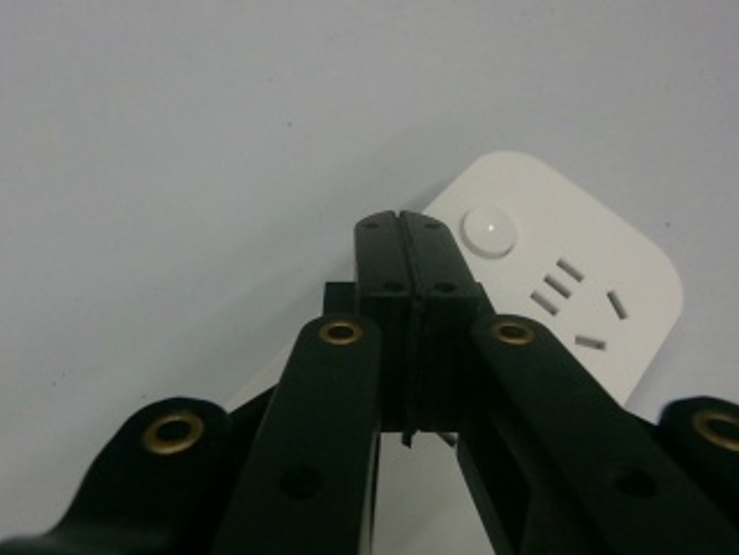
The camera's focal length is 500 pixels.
Seen from the camera, which is farther off, point column 465, row 61 or the white power strip at column 566, row 287?
Point column 465, row 61.
I'd like the distance from the camera to point column 93, row 271.
148 mm.
What's the camera depth reading for point column 65, row 484?
123 mm.
depth from camera for point column 227, row 352
142 mm.
camera to point column 347, row 394 distance pls
63 mm.
